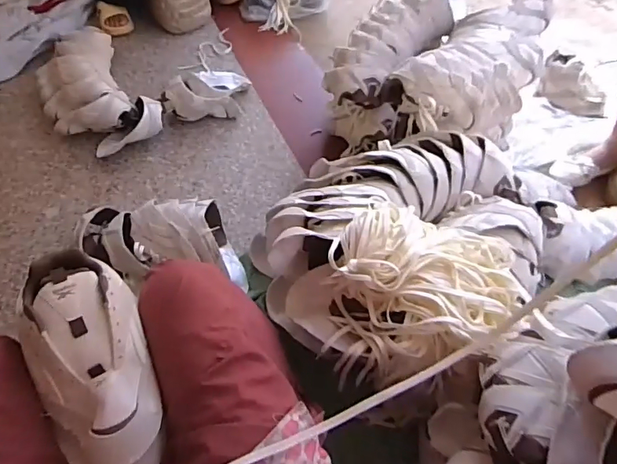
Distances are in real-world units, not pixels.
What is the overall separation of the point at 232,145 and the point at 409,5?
529 mm

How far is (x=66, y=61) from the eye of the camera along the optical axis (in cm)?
112.4

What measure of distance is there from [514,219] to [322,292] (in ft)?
1.106

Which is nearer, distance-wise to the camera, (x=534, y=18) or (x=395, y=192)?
(x=395, y=192)

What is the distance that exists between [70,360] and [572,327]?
0.639m

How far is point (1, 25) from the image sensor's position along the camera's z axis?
126.0 centimetres

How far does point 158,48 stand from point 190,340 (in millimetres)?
1197

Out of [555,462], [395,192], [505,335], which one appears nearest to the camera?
[555,462]

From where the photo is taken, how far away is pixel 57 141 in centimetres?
113.3

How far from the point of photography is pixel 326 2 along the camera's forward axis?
1.587m

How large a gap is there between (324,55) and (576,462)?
49.33 inches

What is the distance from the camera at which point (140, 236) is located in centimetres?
88.4

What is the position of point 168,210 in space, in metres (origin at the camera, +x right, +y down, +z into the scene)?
(-0.290, -0.045, 0.910)

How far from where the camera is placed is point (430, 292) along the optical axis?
0.698 metres

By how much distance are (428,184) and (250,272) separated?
412 mm

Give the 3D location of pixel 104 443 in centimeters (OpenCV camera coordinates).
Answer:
(-20.8, 21.5, 44.6)

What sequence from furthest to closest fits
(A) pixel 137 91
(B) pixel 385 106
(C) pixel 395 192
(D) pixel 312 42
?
1. (D) pixel 312 42
2. (A) pixel 137 91
3. (B) pixel 385 106
4. (C) pixel 395 192

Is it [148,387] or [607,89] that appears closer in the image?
[148,387]

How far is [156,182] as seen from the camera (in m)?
1.116

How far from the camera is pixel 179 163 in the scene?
3.832ft

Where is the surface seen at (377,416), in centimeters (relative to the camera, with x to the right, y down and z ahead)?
(11.8, 33.3, 87.9)

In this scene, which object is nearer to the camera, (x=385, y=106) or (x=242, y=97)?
(x=385, y=106)

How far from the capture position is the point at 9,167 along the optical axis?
1.079 m
